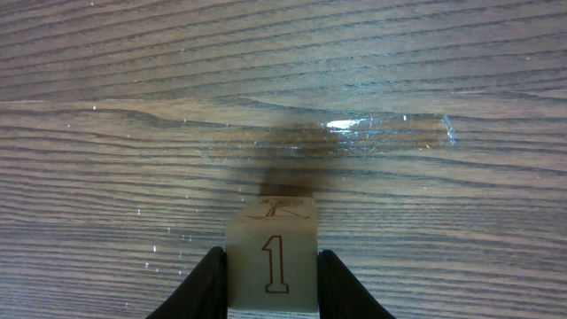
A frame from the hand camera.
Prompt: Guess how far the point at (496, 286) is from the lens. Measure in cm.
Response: 14.3 centimeters.

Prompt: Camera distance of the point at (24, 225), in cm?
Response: 17.1 centimeters.

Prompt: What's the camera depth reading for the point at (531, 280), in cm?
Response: 14.1 centimeters.

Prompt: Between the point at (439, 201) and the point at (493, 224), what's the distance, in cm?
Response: 2.8 centimeters.

